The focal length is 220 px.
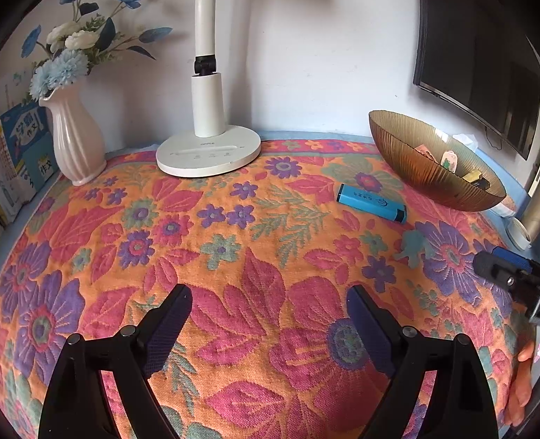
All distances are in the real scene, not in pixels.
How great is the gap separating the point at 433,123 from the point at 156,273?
661 millimetres

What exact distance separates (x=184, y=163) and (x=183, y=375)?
23.0 cm

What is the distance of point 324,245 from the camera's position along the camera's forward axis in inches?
7.05

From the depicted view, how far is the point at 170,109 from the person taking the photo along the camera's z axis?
338mm

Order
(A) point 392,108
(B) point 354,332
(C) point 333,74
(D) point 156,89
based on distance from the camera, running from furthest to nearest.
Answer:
1. (A) point 392,108
2. (C) point 333,74
3. (D) point 156,89
4. (B) point 354,332

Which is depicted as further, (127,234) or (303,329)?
(127,234)

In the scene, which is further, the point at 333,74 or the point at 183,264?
the point at 333,74

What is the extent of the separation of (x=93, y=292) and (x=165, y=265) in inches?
2.87

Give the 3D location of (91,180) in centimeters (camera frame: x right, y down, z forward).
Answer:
(-28.1, -6.5, 24.8)

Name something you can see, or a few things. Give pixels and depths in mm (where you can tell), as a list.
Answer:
- white desk lamp (209, 148): 278 mm
- blue highlighter pen (372, 203): 209 mm
- pink vase (78, 141)
- amber ribbed glass bowl (406, 159)
- dark screen (479, 64)

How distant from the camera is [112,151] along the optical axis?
1.067ft

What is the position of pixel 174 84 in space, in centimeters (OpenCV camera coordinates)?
(-17.1, -24.7, 30.7)

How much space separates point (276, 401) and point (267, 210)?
0.16 m

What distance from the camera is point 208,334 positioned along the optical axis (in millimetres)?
118

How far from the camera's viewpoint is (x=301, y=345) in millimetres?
116

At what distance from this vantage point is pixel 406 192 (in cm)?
25.4

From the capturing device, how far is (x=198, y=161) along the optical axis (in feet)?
0.82

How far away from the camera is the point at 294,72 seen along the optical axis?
0.33 meters
